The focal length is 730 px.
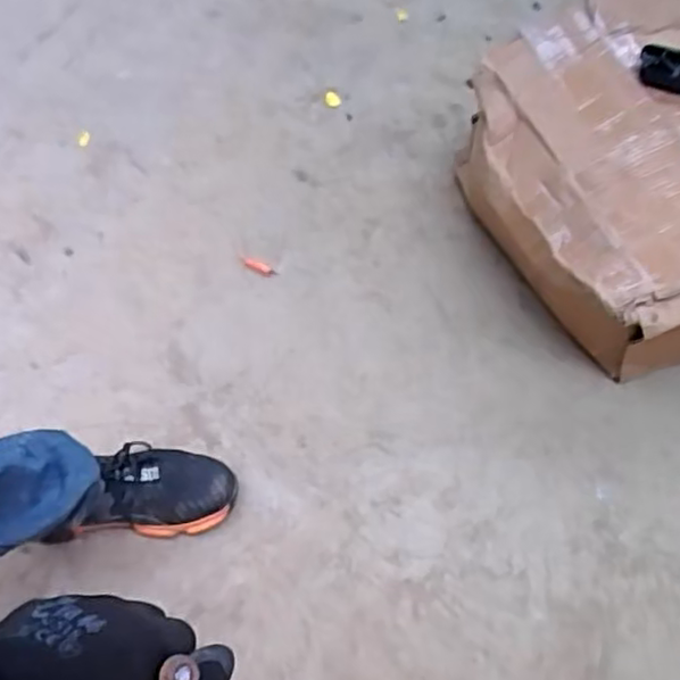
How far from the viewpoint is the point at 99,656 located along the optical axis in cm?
31.8

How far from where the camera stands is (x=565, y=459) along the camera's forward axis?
0.948m

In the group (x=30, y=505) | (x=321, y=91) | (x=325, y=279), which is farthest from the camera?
(x=321, y=91)

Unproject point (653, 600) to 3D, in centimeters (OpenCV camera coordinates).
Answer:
(37.4, 31.2, 85.1)

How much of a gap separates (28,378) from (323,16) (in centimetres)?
79.8

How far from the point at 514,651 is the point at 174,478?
454 mm

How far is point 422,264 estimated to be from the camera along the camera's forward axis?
108.9cm

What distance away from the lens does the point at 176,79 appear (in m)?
1.273

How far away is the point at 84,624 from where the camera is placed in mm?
329

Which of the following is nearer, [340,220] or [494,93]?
[494,93]

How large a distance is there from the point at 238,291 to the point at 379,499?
369 millimetres

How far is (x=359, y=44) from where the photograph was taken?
1.300 metres

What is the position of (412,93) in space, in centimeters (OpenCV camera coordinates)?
(12.3, -41.6, 124.0)

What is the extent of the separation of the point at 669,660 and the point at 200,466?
601 mm

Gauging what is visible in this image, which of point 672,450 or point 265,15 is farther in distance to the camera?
point 265,15

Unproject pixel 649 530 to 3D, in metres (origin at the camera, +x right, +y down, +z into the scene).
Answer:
(0.388, 0.238, 0.895)

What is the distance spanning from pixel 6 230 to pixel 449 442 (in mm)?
773

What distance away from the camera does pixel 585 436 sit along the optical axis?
0.960 m

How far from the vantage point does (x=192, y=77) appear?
126.8 cm

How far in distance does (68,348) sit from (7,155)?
42.0cm

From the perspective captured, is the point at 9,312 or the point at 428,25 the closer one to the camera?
the point at 9,312

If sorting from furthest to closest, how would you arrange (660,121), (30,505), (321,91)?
1. (321,91)
2. (660,121)
3. (30,505)

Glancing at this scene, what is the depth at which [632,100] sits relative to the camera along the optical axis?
94.4 centimetres
